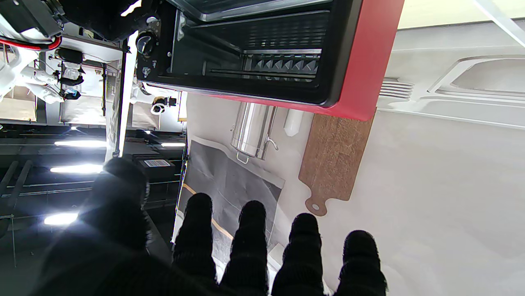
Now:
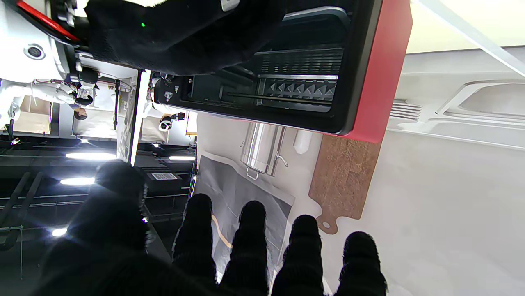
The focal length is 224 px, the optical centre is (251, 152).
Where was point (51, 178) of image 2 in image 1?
[40, 166]
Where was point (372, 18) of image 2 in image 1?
out of view
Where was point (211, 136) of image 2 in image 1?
[201, 120]
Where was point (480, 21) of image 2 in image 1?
out of view
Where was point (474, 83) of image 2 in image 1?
[468, 59]
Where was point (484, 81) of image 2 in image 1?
[478, 57]
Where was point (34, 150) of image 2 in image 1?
[21, 138]
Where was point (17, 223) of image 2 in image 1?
[7, 212]
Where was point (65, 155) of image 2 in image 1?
[54, 143]
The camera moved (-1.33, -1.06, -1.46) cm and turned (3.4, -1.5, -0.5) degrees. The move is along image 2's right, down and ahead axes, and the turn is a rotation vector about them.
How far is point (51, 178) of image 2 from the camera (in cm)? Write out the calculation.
Same point in image 1: (40, 166)
Lens distortion: small
Corrected for the turn = (40, 166) rotated by (-3.4, 1.5, 0.5) degrees = (50, 177)
Disparity in x = 50 - 51 = -1 px, too small to triangulate
Depth by eye ≈ 318.3 cm
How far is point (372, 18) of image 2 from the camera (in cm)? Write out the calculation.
Same point in image 1: out of view, so can't triangulate
Depth by eye ≈ 17.9 cm
